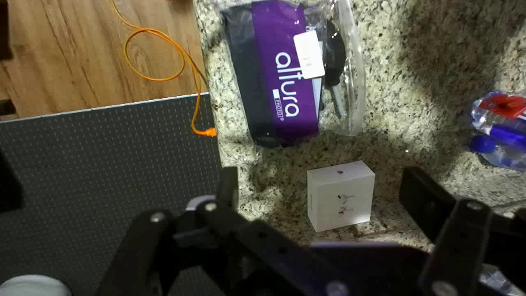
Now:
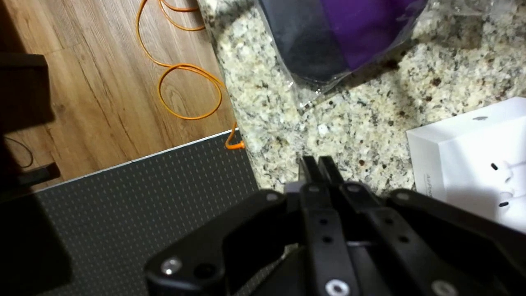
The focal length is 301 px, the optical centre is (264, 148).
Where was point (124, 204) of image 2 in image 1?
[80, 146]
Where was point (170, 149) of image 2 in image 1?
[130, 103]
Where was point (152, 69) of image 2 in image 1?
[120, 27]
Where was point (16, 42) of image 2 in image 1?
out of view
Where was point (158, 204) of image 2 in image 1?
[113, 149]
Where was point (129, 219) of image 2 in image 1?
[84, 160]
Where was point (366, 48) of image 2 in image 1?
[291, 142]
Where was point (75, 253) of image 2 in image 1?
[27, 183]
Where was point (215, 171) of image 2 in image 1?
[170, 128]
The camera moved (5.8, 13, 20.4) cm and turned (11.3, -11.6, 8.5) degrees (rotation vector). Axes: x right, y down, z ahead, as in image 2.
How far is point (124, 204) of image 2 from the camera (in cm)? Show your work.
Same point in image 1: (80, 146)
Lens distortion: small
Without the rotation = (80, 146) rotated by (-11.3, 11.6, -8.5) degrees = (158, 225)
Parallax in x = 158 - 124 = 34 px
Pixels from centre = 158 - 264 = -106 px
Depth = (focal length * move right - pixels from centre * move ahead) / parallax = (301 * 5.8 - (-106) * 20.4) / 34 = (1745.8 - (-2162.4)) / 34 = 3908.2 / 34 = 114.9 cm
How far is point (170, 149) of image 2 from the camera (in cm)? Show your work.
Same point in image 1: (130, 103)
Lens distortion: small
Without the rotation = (130, 103) rotated by (-11.3, 11.6, -8.5) degrees = (198, 178)
Parallax in y = 178 - 149 = 29 px
Pixels from centre = 178 - 148 = 30 px
Depth = (focal length * move down - pixels from centre * move ahead) / parallax = (301 * 13 - 30 * 20.4) / 29 = (3913 - 612) / 29 = 3301 / 29 = 113.8 cm
